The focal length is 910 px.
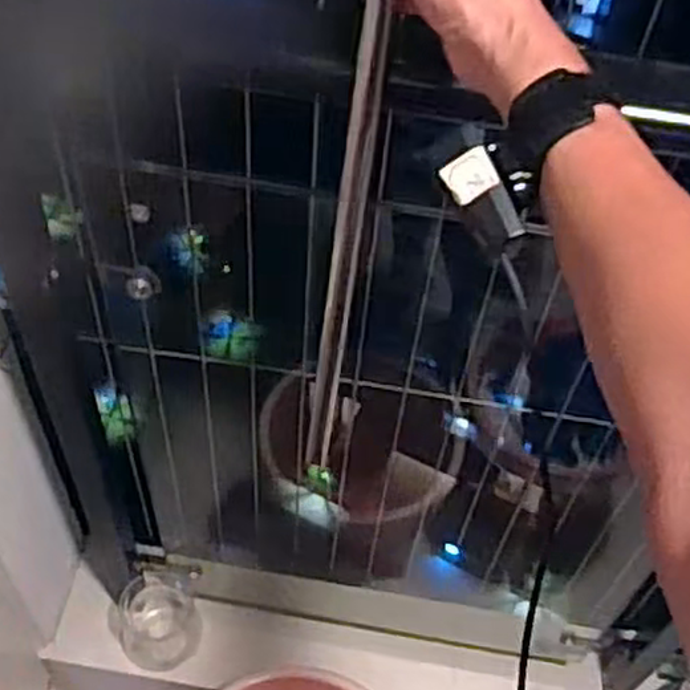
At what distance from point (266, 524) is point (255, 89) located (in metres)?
0.778

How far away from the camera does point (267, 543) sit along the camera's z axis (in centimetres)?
144.5

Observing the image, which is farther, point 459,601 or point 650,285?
point 459,601

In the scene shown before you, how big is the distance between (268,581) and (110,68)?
88.7 cm

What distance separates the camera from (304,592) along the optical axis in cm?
147.0

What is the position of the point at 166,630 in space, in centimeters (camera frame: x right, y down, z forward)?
(-29.2, 46.7, 143.0)

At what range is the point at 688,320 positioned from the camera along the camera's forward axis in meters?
0.389

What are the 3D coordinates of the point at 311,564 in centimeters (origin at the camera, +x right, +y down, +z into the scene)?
(-5.6, 36.1, 145.5)

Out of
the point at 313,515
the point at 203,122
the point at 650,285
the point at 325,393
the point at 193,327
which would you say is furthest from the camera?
the point at 313,515

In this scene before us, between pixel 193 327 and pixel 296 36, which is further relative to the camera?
pixel 193 327

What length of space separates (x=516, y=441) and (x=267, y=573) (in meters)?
0.457

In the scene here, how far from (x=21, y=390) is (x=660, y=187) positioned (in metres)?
0.945

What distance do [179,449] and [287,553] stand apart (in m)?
0.253

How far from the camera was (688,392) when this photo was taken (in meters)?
0.375

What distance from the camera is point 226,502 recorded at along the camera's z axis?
1.435 m

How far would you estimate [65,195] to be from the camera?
91.5 centimetres

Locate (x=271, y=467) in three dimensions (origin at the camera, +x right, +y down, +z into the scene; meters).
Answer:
(-0.117, 0.196, 1.416)

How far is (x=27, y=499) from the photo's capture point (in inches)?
50.26

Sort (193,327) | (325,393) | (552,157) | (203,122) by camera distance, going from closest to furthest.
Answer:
(552,157) → (325,393) → (203,122) → (193,327)

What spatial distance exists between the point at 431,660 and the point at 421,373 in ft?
1.582

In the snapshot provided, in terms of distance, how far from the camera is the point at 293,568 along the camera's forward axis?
145.2cm

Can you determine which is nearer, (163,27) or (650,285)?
(650,285)

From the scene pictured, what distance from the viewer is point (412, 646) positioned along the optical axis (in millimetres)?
1479
